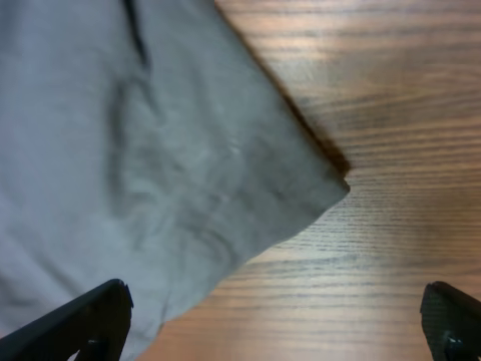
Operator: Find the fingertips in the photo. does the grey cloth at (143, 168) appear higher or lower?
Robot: The grey cloth at (143, 168) is higher in the photo.
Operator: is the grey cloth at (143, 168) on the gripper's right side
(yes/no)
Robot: No.
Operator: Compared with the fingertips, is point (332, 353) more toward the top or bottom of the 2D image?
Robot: Point (332, 353) is closer to the bottom edge than the fingertips.
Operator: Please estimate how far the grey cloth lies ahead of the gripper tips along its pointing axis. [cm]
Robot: The grey cloth lies ahead of the gripper tips, along the gripper axis, by 11.0 centimeters.
